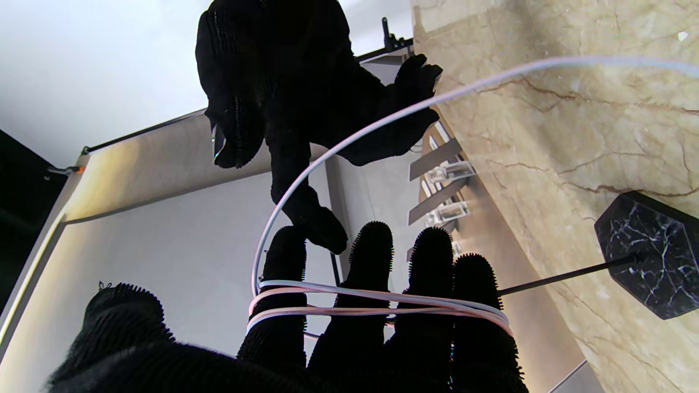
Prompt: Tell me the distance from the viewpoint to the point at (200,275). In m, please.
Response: 0.651 m

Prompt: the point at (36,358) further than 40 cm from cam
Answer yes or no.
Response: yes

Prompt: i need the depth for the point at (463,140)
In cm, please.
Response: 59.9 cm

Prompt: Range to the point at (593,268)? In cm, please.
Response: 23.3 cm

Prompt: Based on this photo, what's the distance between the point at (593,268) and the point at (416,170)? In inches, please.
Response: 18.6 in

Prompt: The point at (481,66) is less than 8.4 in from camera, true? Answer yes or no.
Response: no

